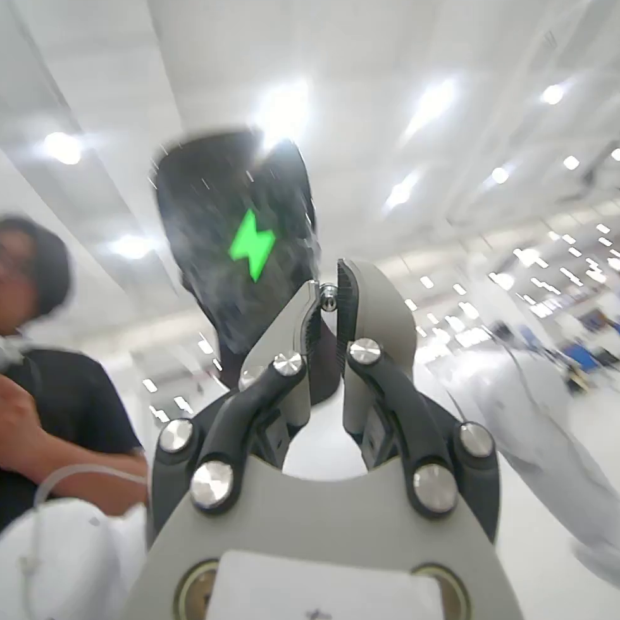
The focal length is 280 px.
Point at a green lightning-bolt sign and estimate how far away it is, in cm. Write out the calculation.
Pixel: (252, 244)
Edges: (235, 237), (269, 253)
Size in the image = √((269 − 235)² + (253 − 237)²) = 38 px
True size ≈ 3.7 cm
Depth = focal length × true size / size in the image = 280 × 3.7 / 38 = 27.3 cm
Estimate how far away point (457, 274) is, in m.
4.795
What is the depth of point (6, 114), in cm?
217.0
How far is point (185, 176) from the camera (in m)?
0.266
